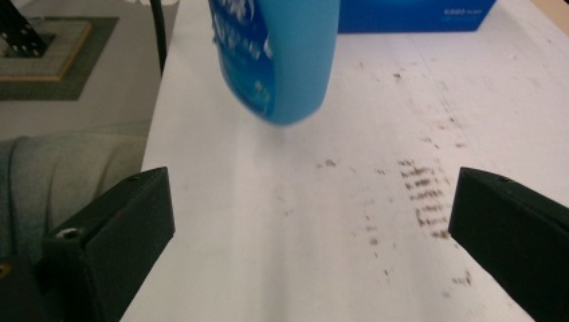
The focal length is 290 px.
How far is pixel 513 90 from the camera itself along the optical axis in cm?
31.5

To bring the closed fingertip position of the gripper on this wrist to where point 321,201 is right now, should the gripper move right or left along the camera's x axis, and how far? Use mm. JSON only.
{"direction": "right", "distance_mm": 21}

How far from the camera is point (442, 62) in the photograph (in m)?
0.34

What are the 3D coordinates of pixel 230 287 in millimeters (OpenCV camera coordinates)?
(-37, 87, 198)

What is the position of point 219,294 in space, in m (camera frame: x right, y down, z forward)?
(-0.043, 0.090, 0.196)

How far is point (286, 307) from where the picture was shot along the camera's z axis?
0.629 ft

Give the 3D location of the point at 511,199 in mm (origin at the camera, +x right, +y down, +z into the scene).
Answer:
(57, 10, 73)

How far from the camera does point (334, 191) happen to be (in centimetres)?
24.1

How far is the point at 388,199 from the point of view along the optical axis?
0.24 metres

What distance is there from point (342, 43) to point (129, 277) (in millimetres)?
347

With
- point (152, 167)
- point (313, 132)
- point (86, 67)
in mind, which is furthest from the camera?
point (86, 67)

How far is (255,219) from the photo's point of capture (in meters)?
0.23

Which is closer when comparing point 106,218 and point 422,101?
point 106,218

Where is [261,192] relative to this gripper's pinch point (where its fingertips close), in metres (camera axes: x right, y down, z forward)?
(-0.028, 0.020, 0.126)

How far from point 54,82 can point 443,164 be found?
4.992 ft

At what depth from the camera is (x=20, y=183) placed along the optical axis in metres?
0.36

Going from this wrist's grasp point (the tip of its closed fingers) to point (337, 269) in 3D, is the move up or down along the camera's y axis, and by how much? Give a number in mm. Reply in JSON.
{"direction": "down", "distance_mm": 70}

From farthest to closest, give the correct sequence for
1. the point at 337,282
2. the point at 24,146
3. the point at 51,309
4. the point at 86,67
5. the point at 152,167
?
the point at 86,67, the point at 24,146, the point at 152,167, the point at 337,282, the point at 51,309

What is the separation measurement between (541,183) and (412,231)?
131 mm

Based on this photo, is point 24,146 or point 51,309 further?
point 24,146

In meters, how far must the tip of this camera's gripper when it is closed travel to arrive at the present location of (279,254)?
0.12

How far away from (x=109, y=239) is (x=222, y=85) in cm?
26.4

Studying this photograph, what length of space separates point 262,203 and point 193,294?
0.08 meters

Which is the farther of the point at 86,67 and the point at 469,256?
the point at 86,67

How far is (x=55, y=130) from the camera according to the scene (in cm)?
108.4

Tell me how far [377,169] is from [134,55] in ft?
4.65

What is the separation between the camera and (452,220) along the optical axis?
0.10 m
